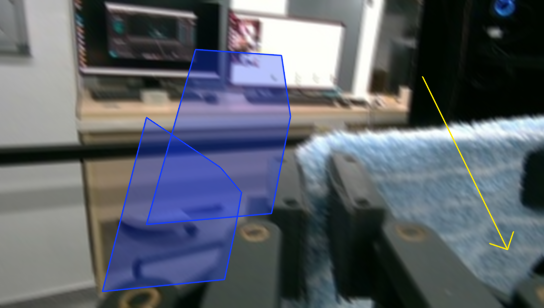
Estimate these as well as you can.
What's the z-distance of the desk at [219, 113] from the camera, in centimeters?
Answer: 132 centimeters
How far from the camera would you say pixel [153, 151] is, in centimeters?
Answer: 94 centimeters
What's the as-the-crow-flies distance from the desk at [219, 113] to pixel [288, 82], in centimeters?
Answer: 59 centimeters
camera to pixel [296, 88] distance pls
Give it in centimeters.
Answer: 182 centimeters
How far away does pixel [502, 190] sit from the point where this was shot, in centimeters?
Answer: 13 centimeters
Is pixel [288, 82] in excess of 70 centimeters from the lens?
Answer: yes
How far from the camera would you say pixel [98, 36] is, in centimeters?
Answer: 139 centimeters
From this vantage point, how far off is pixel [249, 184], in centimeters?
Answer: 151 centimeters
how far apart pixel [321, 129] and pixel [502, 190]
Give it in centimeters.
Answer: 144 centimeters
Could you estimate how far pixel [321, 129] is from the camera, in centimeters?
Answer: 156 centimeters
